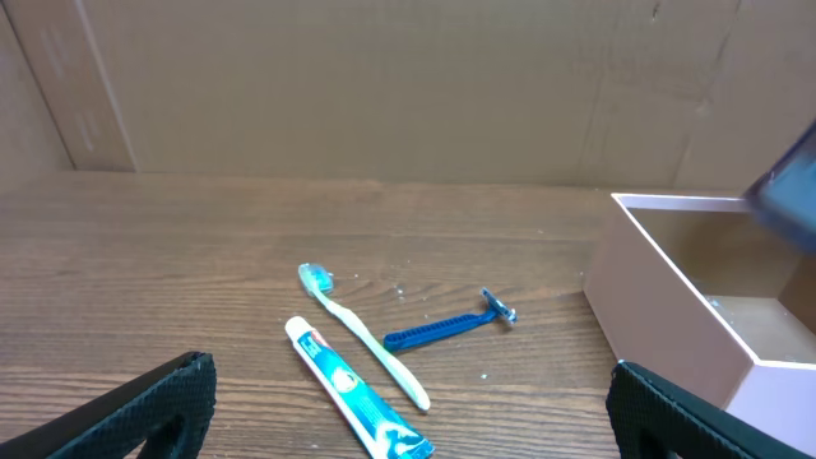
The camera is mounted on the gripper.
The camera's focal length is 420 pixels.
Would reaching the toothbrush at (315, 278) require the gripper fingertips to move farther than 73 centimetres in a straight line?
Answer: no
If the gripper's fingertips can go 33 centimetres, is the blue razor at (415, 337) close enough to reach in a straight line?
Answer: yes
